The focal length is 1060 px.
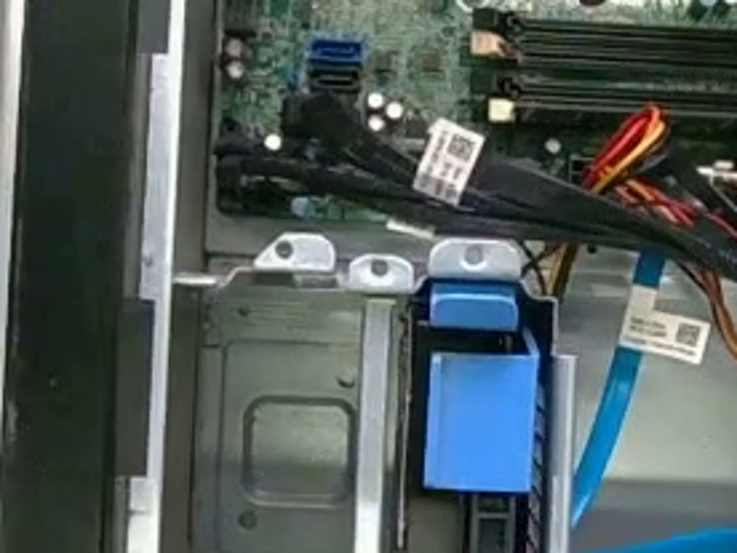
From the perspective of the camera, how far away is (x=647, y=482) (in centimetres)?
35.8

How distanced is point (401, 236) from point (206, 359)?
0.254ft

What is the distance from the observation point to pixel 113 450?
19.3cm

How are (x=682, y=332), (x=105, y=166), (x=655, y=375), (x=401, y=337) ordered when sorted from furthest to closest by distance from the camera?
1. (x=655, y=375)
2. (x=682, y=332)
3. (x=401, y=337)
4. (x=105, y=166)

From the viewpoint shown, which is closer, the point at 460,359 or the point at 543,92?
the point at 460,359

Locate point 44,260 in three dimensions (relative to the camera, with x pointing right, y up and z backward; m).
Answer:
(-0.056, 0.003, -0.190)

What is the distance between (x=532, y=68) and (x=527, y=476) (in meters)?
0.169

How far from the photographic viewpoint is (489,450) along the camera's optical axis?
0.668 feet

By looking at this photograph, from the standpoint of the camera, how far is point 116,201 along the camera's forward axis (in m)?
0.190

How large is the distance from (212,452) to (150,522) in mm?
166

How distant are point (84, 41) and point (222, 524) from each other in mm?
211

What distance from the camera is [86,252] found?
0.623 ft

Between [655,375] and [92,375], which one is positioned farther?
[655,375]

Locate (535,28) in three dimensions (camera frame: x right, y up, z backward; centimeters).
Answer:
(5.3, 7.9, -33.4)

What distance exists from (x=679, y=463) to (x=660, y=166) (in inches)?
4.45

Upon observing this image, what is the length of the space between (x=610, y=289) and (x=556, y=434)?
149 mm

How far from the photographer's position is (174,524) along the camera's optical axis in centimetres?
31.8

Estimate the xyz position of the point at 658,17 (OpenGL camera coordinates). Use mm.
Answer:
(96, 86, -343)

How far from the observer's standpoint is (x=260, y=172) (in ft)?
0.997

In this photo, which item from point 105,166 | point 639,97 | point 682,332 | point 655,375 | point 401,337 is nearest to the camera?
point 105,166

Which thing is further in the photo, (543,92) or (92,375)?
(543,92)

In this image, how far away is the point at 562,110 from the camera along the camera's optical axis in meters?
0.314

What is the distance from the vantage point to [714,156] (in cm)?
33.4
